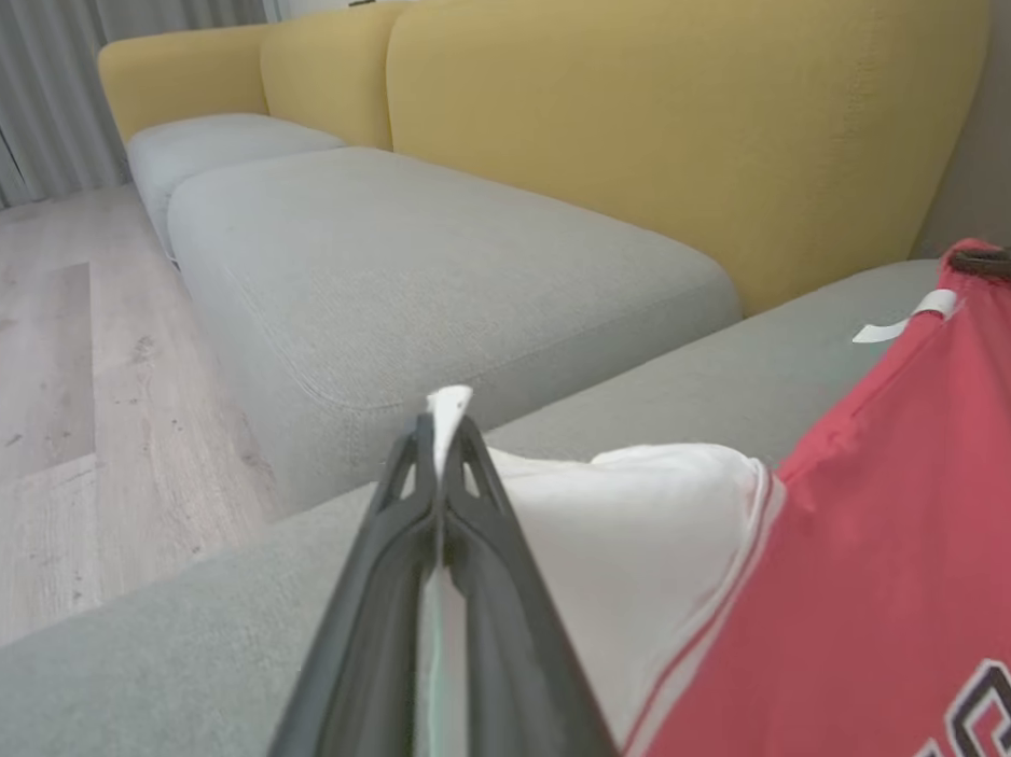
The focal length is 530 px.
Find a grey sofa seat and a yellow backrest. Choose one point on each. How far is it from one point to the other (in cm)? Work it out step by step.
Grey sofa seat: at (392, 279), depth ≈ 58.7 cm
Yellow backrest: at (733, 112), depth ≈ 62.2 cm
Offset in the image plane ≈ 45.9 cm
Depth offset = 62.2 - 58.7 = 3.5 cm
Distance = sqrt(offset in the image plane^2 + depth offset^2) = sqrt(45.9^2 + 3.5^2) = 46.0 cm
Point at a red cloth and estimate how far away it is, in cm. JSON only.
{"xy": [949, 521], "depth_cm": 21.4}
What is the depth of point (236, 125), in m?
1.80
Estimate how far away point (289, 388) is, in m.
0.51
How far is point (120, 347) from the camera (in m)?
1.28
